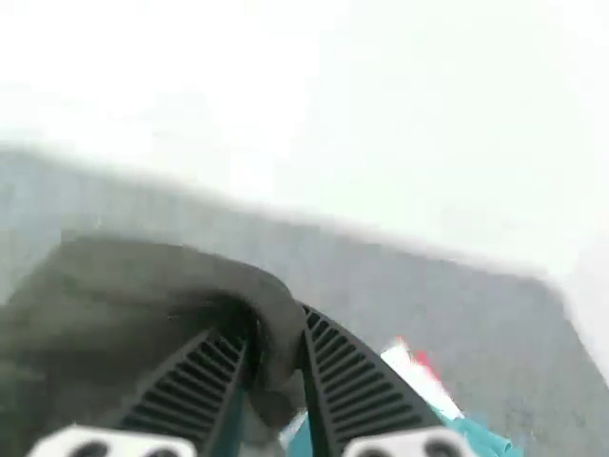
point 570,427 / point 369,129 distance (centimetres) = 43
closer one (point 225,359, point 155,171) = point 225,359
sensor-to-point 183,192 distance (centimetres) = 59
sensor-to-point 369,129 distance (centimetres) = 58
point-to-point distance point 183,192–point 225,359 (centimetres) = 52
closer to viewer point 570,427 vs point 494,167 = point 570,427
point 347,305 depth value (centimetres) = 52
